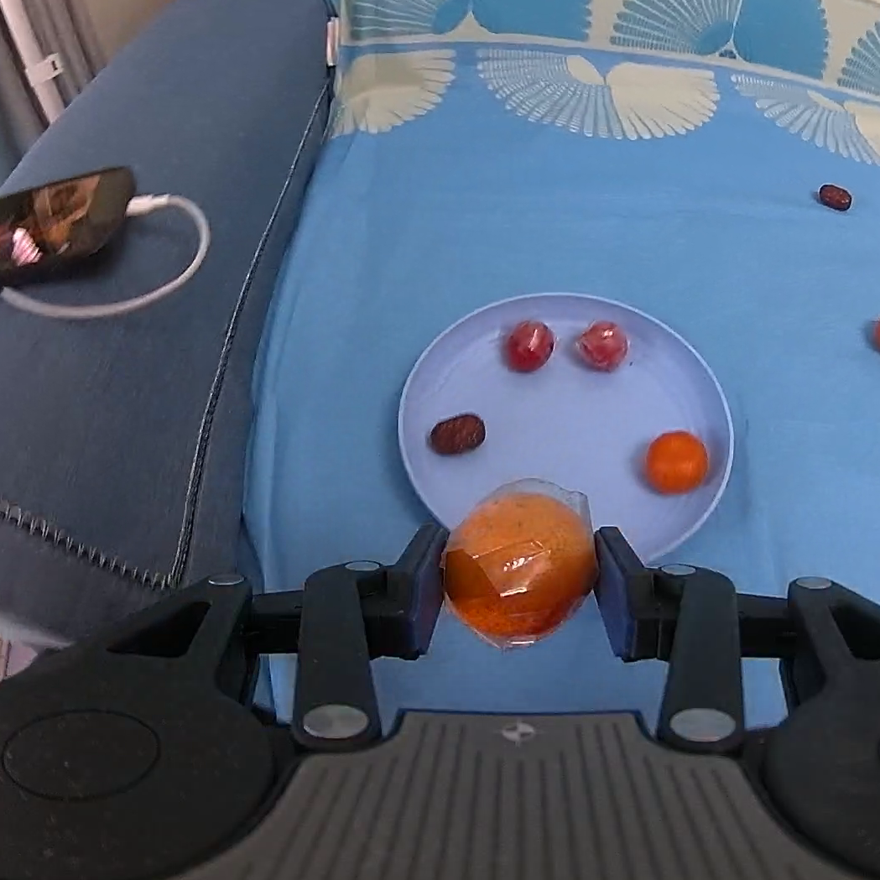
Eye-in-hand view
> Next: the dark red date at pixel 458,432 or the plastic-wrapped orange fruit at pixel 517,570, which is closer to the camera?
the plastic-wrapped orange fruit
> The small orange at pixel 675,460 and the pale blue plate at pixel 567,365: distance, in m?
~0.103 m
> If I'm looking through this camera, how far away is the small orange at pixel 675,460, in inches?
~13.8 in
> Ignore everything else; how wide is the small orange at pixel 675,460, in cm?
~3.9 cm
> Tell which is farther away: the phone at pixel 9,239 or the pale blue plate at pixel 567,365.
the pale blue plate
